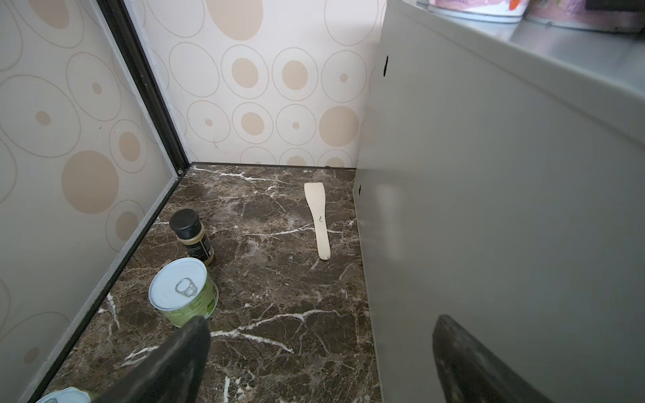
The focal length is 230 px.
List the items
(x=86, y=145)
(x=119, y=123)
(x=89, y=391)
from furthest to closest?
1. (x=119, y=123)
2. (x=86, y=145)
3. (x=89, y=391)

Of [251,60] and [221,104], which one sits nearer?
[251,60]

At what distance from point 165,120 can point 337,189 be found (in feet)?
1.48

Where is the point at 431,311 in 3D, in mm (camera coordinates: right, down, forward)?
(89, 81, 179)

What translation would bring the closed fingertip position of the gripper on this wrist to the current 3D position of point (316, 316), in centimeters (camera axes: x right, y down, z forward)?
(-0.4, 11.9, 26.3)

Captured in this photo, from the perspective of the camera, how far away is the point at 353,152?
0.64 m

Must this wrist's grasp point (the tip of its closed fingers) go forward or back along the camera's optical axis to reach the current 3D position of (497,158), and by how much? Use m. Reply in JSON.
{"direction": "forward", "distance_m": 0.024}

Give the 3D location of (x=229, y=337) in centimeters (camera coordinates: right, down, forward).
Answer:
(-13.2, 18.7, 33.3)

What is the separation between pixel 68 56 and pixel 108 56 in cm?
8.1

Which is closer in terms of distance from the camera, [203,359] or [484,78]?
[203,359]

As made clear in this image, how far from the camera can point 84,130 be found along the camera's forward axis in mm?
387

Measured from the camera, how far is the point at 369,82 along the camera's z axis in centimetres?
52.7

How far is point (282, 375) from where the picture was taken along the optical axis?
11.94 inches

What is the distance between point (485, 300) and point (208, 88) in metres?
0.61

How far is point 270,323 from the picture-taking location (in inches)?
13.68

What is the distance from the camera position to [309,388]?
29.6cm

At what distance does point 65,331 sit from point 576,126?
0.62 m

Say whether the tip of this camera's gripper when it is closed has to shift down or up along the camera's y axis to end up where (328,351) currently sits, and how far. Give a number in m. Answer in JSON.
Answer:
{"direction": "down", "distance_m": 0.150}

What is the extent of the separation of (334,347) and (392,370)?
97mm

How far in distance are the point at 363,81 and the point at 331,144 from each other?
0.17 meters

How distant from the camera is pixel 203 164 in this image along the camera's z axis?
0.62 meters

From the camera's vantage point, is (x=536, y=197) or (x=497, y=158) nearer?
(x=536, y=197)

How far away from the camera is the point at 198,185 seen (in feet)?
1.82

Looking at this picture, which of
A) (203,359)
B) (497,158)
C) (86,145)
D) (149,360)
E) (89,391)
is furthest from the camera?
(86,145)

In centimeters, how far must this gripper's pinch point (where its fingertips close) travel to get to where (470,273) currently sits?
10.2

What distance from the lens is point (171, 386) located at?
0.242ft

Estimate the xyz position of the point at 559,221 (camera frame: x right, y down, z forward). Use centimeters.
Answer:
(9.3, 0.7, 8.7)
